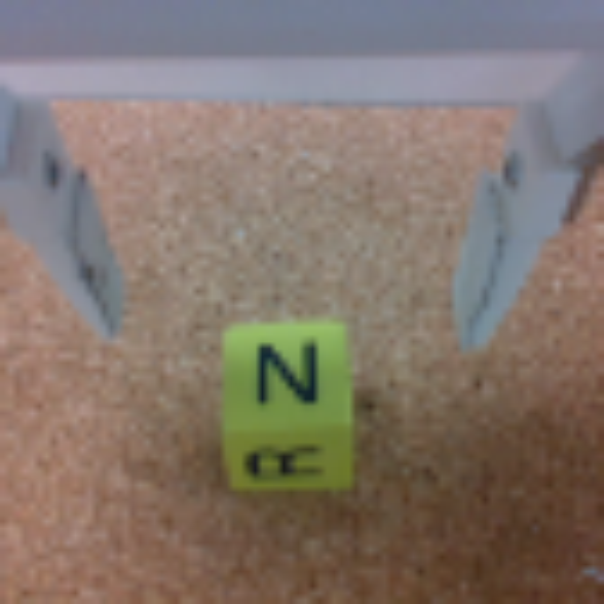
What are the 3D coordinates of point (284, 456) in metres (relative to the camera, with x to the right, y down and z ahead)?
(-0.007, 0.041, 0.200)

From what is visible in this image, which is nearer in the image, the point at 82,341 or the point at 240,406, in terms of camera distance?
the point at 240,406

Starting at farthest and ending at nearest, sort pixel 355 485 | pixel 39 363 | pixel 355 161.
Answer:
pixel 355 161 → pixel 39 363 → pixel 355 485

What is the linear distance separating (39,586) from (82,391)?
6.1cm

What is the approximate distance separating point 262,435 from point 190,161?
0.522 ft

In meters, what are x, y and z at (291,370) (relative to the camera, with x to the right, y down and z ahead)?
(-0.005, 0.018, 0.200)

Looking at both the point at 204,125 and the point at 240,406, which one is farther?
the point at 204,125

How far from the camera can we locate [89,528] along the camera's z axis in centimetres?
21.0

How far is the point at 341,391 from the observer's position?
0.641ft

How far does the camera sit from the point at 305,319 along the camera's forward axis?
0.257m

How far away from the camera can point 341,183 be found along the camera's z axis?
0.994ft

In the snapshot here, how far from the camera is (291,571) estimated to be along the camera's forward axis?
7.86 inches

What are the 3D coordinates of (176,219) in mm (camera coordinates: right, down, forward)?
(-52, -32, 293)

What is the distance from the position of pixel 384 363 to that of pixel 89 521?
0.328 feet

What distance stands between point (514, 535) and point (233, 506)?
0.077m

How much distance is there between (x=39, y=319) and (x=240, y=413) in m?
0.105

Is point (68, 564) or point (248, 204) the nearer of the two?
point (68, 564)

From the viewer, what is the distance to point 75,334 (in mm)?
257

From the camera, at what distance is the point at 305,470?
20.6 centimetres

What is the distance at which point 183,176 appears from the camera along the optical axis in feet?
1.018

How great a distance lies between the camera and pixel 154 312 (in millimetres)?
262

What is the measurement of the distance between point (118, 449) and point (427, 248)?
129 mm

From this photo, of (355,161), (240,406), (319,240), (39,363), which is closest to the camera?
(240,406)
